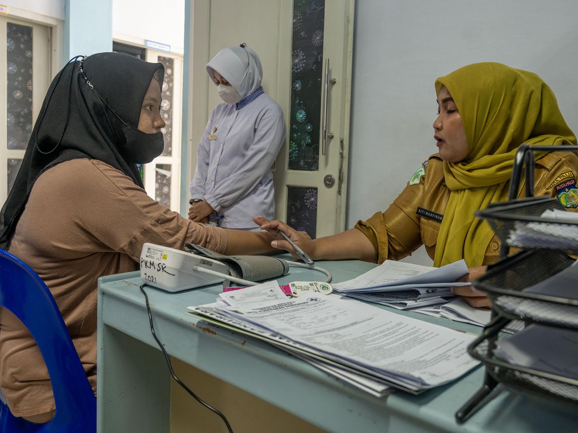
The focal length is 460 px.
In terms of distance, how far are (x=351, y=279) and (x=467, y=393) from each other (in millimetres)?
530

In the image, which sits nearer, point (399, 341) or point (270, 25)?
point (399, 341)

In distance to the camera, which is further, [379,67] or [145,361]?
[379,67]

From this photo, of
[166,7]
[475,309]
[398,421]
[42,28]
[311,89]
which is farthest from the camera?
[166,7]

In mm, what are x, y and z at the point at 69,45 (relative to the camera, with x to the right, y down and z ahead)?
(-1862, -1452, 3939)

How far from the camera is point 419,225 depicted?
4.67 feet

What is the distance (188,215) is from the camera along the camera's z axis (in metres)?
2.54

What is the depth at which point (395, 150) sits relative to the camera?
2.14 m

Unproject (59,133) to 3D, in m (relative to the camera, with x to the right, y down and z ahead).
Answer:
(-0.55, -0.20, 1.11)

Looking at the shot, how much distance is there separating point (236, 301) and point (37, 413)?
561 mm

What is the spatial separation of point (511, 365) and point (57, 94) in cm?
117

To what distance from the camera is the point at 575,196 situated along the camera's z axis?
42.4 inches

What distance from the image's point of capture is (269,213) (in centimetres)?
246

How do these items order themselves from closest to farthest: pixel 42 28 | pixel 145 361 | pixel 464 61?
pixel 145 361
pixel 464 61
pixel 42 28

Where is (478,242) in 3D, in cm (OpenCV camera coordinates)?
(51, 7, 122)

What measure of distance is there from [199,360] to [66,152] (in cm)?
66

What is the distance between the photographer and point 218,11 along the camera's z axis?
2.72 meters

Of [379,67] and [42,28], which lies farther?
[42,28]

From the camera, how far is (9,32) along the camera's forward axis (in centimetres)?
387

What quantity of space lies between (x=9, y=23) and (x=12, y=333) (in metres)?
3.83

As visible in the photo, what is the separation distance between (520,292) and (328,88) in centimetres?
197

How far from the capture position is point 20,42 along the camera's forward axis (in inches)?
155

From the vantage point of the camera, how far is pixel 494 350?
440 mm
